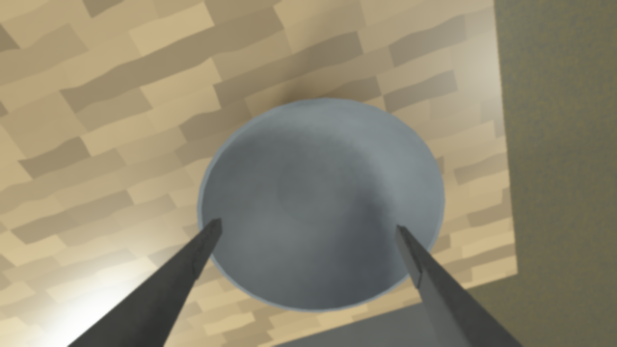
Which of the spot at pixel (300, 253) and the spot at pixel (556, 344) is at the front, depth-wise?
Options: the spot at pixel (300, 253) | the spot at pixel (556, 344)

the spot at pixel (300, 253)

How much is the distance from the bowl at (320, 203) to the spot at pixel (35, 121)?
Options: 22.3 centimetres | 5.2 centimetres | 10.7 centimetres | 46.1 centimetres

22.3 centimetres

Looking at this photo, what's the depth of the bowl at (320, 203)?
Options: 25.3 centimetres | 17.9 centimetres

25.3 centimetres

